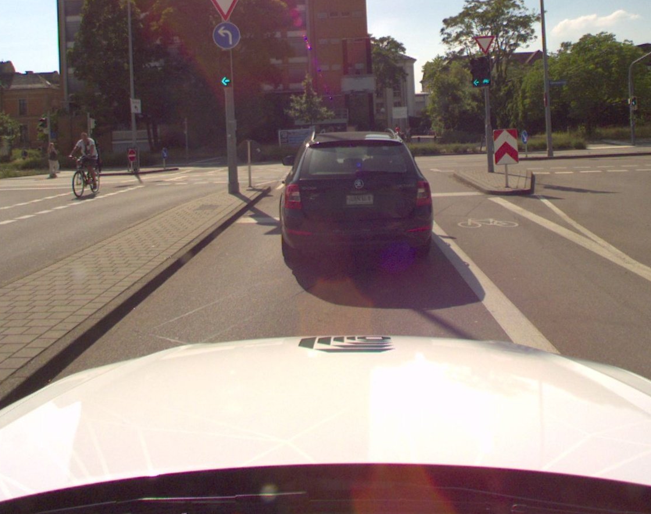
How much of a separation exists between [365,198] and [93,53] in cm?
4965

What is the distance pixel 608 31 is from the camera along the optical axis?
138ft

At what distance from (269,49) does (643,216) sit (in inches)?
2047

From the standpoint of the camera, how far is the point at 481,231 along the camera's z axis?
802 centimetres

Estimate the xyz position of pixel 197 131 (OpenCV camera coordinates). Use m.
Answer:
(-14.26, -13.65, 61.50)

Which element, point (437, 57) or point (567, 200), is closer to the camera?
point (567, 200)

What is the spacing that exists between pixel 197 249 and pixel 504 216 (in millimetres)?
4903

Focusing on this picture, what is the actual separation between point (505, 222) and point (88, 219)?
7428mm

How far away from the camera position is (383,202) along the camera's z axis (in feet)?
18.4

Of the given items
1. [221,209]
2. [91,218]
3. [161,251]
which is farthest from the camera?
[91,218]

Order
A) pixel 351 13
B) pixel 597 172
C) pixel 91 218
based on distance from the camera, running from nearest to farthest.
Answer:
pixel 91 218
pixel 597 172
pixel 351 13

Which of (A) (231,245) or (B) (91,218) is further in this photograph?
(B) (91,218)

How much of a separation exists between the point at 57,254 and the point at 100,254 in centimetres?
109

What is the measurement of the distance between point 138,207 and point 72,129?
60.4 metres

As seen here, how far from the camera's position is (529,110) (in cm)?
4482

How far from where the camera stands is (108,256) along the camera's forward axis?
661 centimetres

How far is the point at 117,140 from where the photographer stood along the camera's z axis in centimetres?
6504

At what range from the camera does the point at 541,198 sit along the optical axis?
11056mm

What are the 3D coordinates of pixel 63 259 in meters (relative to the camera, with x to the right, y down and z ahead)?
(-2.94, 0.00, 6.57)

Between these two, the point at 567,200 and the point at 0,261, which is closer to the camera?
the point at 0,261

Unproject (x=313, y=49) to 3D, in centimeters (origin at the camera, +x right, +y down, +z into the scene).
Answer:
(-179, -2815, 7402)

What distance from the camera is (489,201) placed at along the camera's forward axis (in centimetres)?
1092

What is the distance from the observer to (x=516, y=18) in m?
62.0
